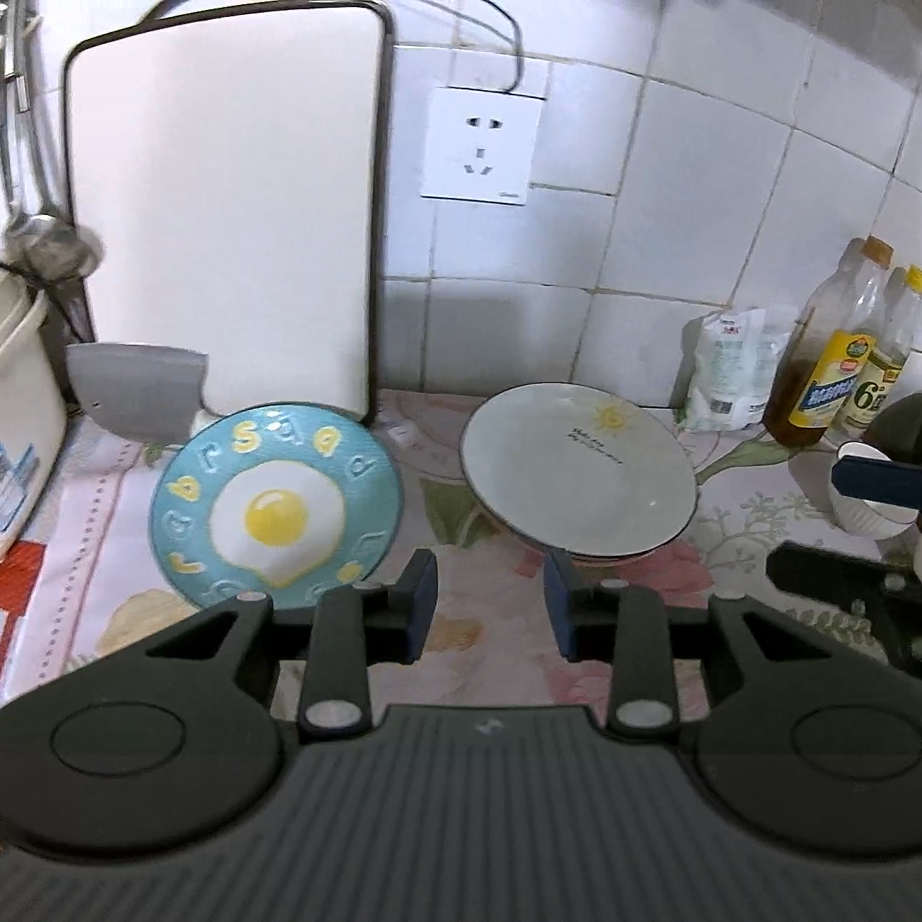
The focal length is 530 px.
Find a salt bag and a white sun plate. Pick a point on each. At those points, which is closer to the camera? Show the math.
Salt bag: pixel (732, 376), depth ~ 49.5 cm
White sun plate: pixel (579, 469), depth ~ 44.9 cm
Compare the depths: 44.9 < 49.5
Closer: white sun plate
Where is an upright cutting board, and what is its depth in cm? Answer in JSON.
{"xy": [225, 213], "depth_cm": 34.6}
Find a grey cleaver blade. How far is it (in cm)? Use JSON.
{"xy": [136, 387], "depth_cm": 40.7}
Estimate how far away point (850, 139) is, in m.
0.36
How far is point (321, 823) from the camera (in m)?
0.04
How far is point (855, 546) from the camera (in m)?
0.45
